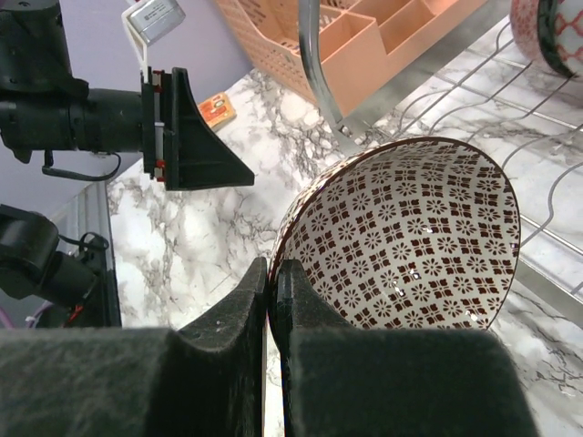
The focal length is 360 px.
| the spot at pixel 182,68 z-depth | 0.279 metres. |
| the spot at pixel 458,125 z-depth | 0.370 metres. |
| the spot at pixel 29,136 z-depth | 0.285 metres. |
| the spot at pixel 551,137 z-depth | 0.312 metres. |
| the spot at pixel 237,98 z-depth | 0.630 metres. |
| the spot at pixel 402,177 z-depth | 0.173 metres. |
